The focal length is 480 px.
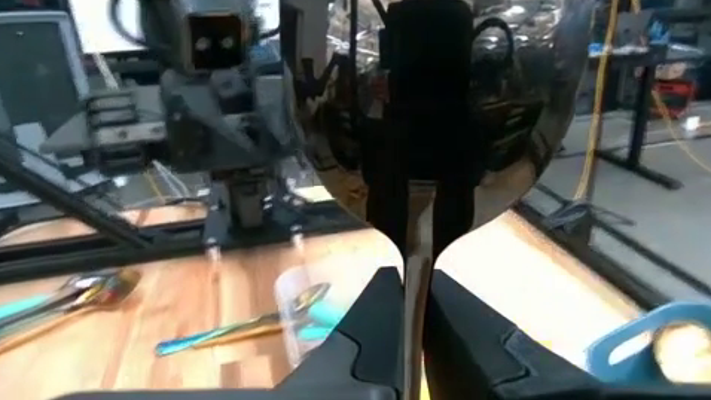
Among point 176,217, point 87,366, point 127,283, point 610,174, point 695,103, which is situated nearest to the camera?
point 87,366

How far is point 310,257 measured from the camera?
60.7 cm

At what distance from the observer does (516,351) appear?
6.6 centimetres

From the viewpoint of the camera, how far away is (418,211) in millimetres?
87

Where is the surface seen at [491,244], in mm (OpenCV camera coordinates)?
(173, 56, 606)

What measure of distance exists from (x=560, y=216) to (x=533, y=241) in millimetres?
50

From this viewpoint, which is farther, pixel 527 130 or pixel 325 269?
pixel 325 269

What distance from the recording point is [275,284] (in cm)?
55.3

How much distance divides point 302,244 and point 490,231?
9.83 inches

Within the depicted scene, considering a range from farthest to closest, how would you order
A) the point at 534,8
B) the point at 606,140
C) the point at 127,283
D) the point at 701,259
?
1. the point at 606,140
2. the point at 701,259
3. the point at 127,283
4. the point at 534,8

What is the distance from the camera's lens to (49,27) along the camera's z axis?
170.9 centimetres

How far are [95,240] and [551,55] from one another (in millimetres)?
675

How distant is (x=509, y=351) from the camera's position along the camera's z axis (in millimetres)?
66

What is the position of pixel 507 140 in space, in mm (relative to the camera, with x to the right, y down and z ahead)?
(27, -10, 83)

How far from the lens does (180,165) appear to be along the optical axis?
1.067ft

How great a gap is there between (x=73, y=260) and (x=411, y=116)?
0.635 metres

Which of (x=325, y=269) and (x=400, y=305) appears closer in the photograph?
(x=400, y=305)

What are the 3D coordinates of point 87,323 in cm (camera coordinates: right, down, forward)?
(-27.9, 12.8, 50.6)

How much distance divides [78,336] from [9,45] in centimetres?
164.4

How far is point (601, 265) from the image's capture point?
1.734 ft

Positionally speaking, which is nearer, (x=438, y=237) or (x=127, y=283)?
(x=438, y=237)

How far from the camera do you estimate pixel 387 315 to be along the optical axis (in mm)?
79

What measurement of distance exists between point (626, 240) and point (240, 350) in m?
2.358
